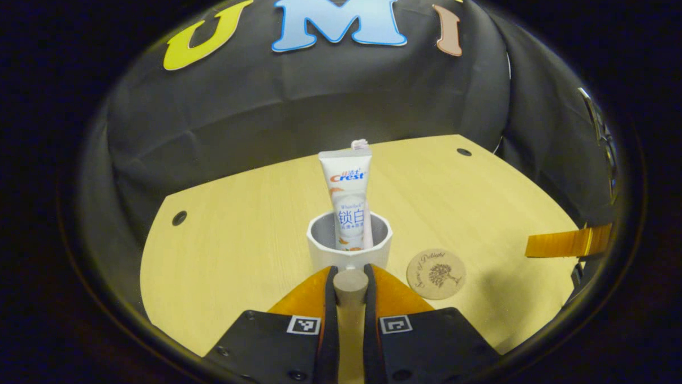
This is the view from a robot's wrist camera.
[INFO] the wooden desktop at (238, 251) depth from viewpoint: 30 centimeters
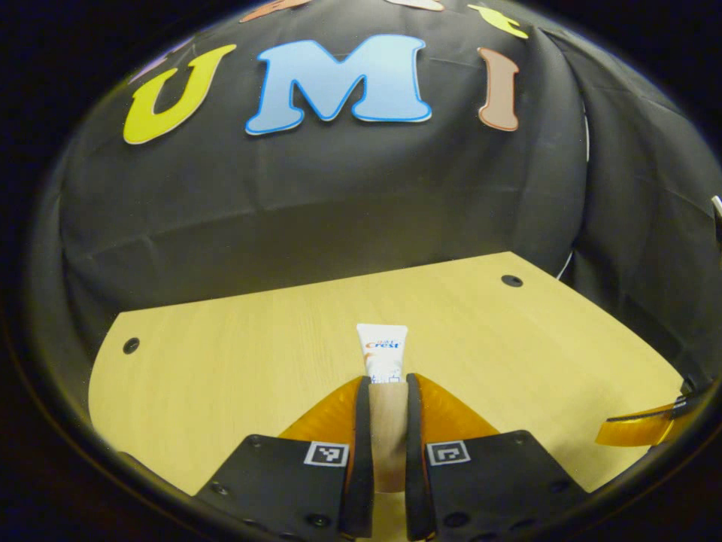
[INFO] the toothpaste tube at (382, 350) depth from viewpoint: 16 centimeters
